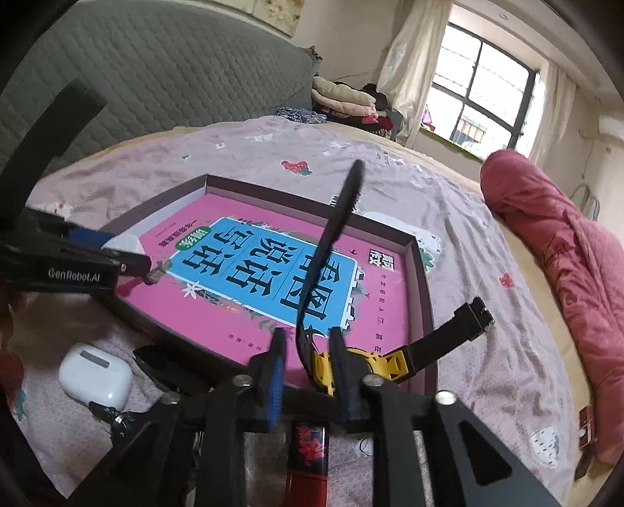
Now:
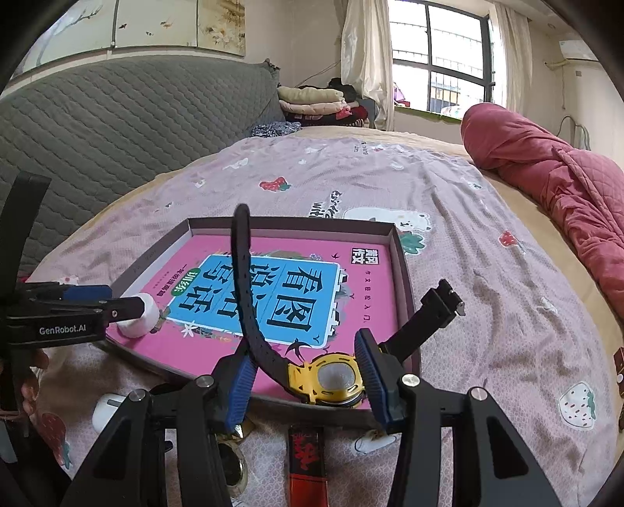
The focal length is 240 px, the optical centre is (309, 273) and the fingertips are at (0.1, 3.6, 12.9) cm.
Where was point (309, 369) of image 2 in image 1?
[328, 360]
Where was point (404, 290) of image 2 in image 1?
[420, 301]
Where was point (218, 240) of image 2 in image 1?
[234, 204]
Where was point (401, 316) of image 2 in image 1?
[412, 326]
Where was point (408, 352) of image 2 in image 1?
[427, 361]
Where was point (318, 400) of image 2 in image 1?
[335, 394]
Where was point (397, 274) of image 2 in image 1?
[412, 285]
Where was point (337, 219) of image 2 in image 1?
[362, 217]
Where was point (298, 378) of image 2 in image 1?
[320, 368]
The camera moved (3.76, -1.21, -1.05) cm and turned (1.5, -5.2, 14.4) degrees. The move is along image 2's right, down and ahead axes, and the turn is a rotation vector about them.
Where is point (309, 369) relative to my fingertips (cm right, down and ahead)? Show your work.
Same point in image 1: (328, 360)
Lens distortion: small
Corrected for the turn = (328, 360) rotated by (-1.5, 5.2, -14.4) degrees = (373, 358)
Shift in x = 373 − 309 = 64 px
Pixels from centre = 373 − 309 = 64 px
Depth = (focal length × move right − pixels from centre × move ahead) / shift = (240 × 3.76 − 64 × (-1.05)) / 64 = (902.4 − (-67.2)) / 64 = 969.6 / 64 = 15.2 cm
Right of the camera ≈ 0.0 cm
Down from the camera ≈ 6.4 cm
Offset = (right, down, depth) − fingertips = (0.0, 6.4, 15.2) − (0.1, 3.6, 12.9) = (-0.1, 2.8, 2.3) cm
If I closed now, would that point be between the fingertips? no
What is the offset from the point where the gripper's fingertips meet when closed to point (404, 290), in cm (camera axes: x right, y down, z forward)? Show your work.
Same point in image 1: (420, 301)
Lens distortion: too large to triangulate
Depth ≈ 19.7 cm
Right of the camera ≈ 8.2 cm
Down from the camera ≈ 1.5 cm
Offset = (right, down, depth) − fingertips = (8.2, 1.5, 19.7) − (0.1, 3.6, 12.9) = (8.1, -2.1, 6.8) cm
If I closed now, would that point be between the fingertips? no
